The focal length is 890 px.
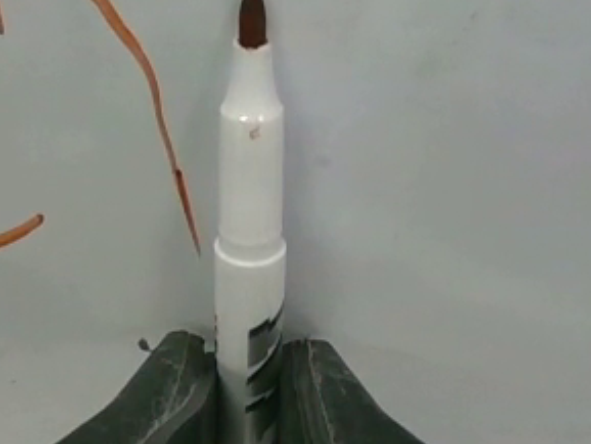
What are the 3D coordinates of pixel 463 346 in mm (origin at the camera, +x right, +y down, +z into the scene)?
(28, 21, 152)

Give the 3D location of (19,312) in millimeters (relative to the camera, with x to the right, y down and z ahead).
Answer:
(-47, 15, 149)

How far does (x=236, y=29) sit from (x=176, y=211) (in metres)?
0.033

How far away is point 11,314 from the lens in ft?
0.489

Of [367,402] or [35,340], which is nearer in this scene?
[367,402]

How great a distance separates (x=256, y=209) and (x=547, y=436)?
0.084 meters

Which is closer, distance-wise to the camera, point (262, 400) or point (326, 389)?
point (326, 389)

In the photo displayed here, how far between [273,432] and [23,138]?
0.060 metres

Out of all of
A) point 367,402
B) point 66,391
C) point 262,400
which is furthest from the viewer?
point 66,391

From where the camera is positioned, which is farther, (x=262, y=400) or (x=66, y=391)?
(x=66, y=391)

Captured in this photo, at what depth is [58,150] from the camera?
12.3cm

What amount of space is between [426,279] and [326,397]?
3.9cm

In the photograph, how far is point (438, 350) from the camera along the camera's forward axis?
0.152 metres

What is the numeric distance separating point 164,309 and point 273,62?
0.173 feet

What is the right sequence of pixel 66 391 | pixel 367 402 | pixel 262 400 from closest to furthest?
pixel 367 402 → pixel 262 400 → pixel 66 391

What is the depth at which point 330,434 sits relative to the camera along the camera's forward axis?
95mm

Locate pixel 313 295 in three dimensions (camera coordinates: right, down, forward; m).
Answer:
(0.003, 0.012, 0.142)

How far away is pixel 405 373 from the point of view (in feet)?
0.515

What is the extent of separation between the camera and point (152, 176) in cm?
12.6

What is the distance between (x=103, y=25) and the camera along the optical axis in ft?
0.357

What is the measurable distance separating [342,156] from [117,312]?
51 millimetres

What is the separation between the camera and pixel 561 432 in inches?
6.65

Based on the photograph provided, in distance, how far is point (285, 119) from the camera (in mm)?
116
